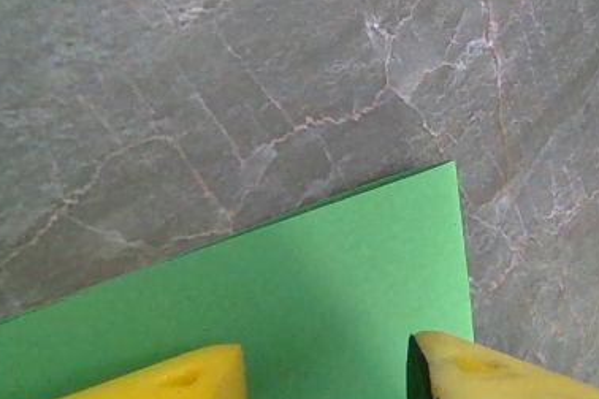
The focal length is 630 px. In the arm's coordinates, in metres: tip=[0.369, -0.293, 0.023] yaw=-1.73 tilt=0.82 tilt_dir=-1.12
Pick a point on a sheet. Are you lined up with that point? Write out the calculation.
Sheet: at (316, 279)
Where the gripper would land, going straight down: (292, 350)
Error right in the image ≈ 0.004 m
Error up in the image ≈ 0.011 m
Image right, in the arm's axes = (cos(yaw), sin(yaw)) = (cos(-1.73), sin(-1.73)) = (-0.159, -0.987)
Image up, in the arm's axes = (-sin(yaw), cos(yaw)) = (0.987, -0.159)
Move = error right * image right + error up * image up = 0.004 * (-0.159, -0.987) + 0.011 * (0.987, -0.159) = (0.010, -0.006) m
Target = tip + move = (0.369, -0.293) + (0.010, -0.006) = (0.379, -0.299) m
Distance to move = sqrt(0.010^2 + (-0.006)^2) = 0.012 m
Lined up (within 0.02 m)? 0.012 < 0.02, so yes
